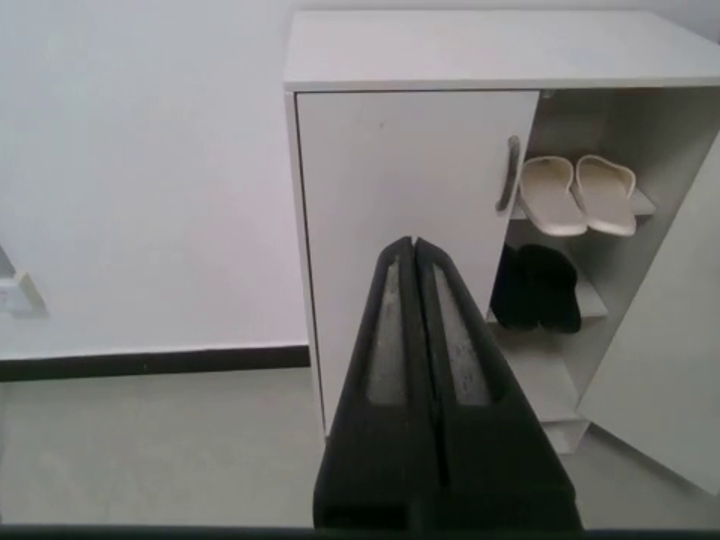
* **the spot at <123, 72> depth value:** 64 cm
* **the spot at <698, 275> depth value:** 57 cm
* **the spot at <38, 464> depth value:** 89 cm
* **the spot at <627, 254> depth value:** 68 cm
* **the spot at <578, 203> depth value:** 61 cm
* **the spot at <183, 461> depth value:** 89 cm
